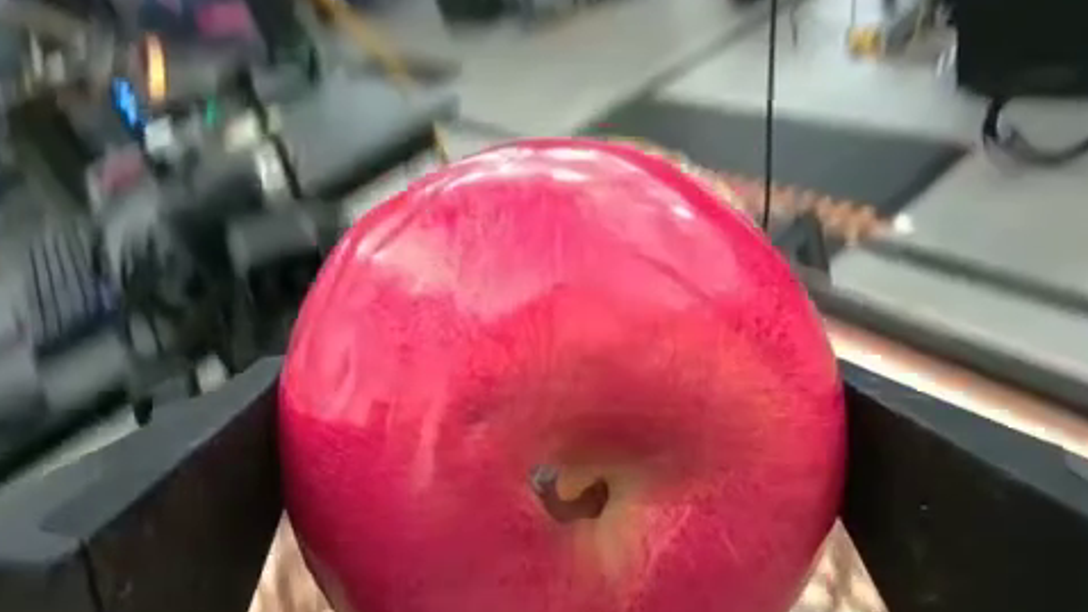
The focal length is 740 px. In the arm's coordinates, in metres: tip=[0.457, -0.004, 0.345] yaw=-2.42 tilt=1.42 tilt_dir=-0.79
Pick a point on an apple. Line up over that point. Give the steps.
Apple: pixel (561, 387)
Going straight down, the gripper lands at: (566, 383)
Error right in the picture: about 0.004 m
Error up in the picture: about -0.024 m
Picture right, in the arm's axes = (cos(yaw), sin(yaw)) = (cos(-2.42), sin(-2.42)) = (-0.751, -0.661)
Picture up, in the arm's axes = (-sin(yaw), cos(yaw)) = (0.661, -0.751)
Move = error right * picture right + error up * picture up = 0.004 * (-0.751, -0.661) + (-0.024) * (0.661, -0.751) = (-0.019, 0.015) m
Target = tip + move = (0.457, -0.004) + (-0.019, 0.015) = (0.438, 0.011) m
Length of the move = sqrt((-0.019)^2 + 0.015^2) = 0.024 m
Lined up already (within 0.02 m)? 0.024 >= 0.02, so no
